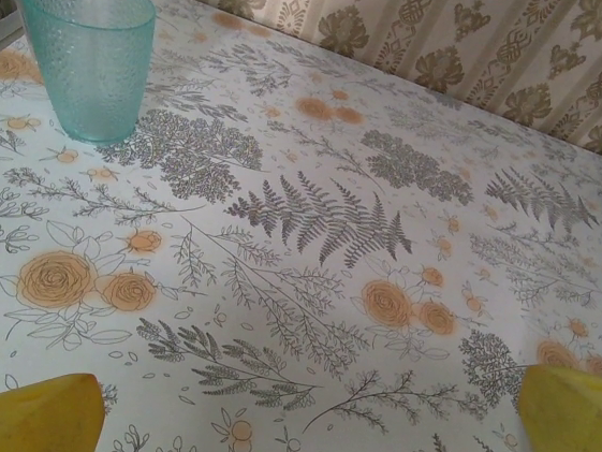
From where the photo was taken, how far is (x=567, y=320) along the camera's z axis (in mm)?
355

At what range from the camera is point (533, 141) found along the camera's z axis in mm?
577

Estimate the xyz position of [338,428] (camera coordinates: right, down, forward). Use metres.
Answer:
(0.021, 0.115, 0.233)

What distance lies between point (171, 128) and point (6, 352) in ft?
0.70

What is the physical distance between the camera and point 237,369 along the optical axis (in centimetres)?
23.8

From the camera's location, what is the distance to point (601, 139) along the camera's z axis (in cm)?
61.8

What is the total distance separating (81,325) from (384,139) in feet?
1.14

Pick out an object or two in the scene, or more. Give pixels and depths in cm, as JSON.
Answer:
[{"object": "cup", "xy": [89, 55], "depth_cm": 25.6}]

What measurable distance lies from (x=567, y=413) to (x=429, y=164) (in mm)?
395

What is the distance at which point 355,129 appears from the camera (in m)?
0.45

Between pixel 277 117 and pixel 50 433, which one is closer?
pixel 50 433

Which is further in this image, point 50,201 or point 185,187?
point 185,187

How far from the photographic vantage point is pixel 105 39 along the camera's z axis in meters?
0.25

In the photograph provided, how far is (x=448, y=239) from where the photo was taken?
14.81 inches

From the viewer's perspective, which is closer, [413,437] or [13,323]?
[13,323]

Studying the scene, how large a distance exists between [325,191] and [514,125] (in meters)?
0.38

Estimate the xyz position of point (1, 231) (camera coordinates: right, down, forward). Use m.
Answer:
(-0.180, 0.003, 0.250)

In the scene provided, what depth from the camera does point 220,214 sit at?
1.023ft
